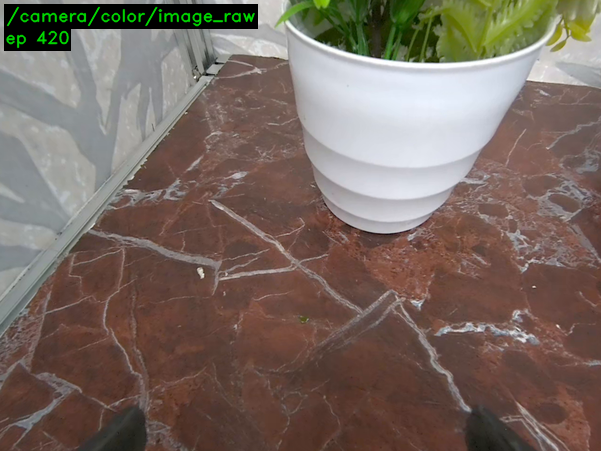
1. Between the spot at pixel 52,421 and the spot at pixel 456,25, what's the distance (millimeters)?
262
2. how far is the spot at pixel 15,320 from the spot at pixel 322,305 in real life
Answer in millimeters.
184
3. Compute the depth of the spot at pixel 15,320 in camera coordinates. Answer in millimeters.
192
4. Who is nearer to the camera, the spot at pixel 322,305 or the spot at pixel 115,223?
spot at pixel 322,305
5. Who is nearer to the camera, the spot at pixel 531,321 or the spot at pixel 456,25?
spot at pixel 456,25
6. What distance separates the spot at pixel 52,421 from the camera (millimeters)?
156
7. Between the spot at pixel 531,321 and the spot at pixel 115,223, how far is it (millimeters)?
280
